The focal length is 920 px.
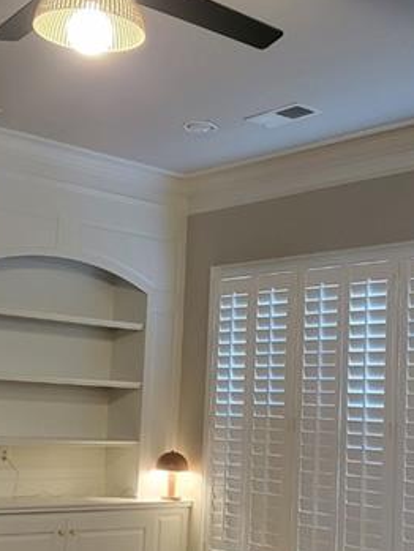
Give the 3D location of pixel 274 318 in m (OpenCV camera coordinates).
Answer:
(0.41, 0.27, 5.69)

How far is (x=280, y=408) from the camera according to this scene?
553 cm

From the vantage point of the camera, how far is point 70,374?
20.4 ft

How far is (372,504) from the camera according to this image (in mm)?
4946

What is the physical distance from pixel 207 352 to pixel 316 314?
0.96 m

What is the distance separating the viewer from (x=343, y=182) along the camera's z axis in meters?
5.48

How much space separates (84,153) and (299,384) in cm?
195

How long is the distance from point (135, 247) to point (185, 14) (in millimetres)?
3373

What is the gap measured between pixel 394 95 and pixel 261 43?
1.84 m

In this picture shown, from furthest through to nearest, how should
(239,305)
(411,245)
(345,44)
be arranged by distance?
(239,305) > (411,245) > (345,44)

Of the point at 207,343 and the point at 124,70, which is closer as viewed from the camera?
the point at 124,70

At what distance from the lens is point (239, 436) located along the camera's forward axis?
5748mm

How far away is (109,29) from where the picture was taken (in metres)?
2.63

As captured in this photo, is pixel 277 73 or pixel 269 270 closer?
pixel 277 73

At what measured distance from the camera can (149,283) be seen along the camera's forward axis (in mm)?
6225

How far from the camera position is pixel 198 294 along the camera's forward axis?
6.28 metres

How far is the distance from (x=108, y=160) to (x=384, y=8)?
8.59 ft

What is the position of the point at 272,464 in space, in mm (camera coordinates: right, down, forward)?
(398, 1149, 5519)

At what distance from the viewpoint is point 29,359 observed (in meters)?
6.02

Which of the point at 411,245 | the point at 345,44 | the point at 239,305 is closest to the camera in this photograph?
the point at 345,44

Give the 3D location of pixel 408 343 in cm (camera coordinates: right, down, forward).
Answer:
(108, 37, 493)

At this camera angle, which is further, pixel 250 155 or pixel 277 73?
pixel 250 155

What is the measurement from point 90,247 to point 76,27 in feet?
11.0
